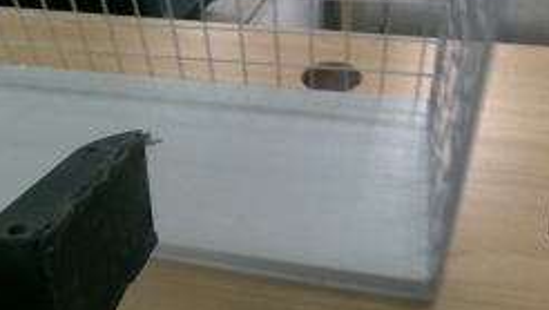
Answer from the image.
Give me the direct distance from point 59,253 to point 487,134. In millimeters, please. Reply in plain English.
About 303 millimeters, straight-line.
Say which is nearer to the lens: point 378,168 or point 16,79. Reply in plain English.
Point 378,168 is in front.
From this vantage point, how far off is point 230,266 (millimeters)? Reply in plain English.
254 millimeters.
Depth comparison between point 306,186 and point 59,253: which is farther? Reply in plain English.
Point 306,186 is more distant.
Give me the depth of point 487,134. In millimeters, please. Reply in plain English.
About 315 millimeters.
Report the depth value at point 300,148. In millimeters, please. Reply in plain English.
302 millimeters.
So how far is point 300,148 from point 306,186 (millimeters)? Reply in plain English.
Roughly 33 millimeters.
